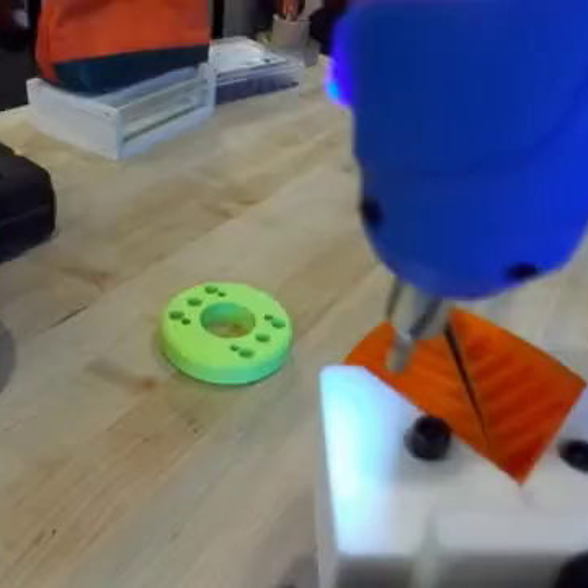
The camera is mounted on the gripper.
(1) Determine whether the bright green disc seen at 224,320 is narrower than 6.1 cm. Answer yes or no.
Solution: no
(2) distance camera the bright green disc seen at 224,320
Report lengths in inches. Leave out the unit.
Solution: 17
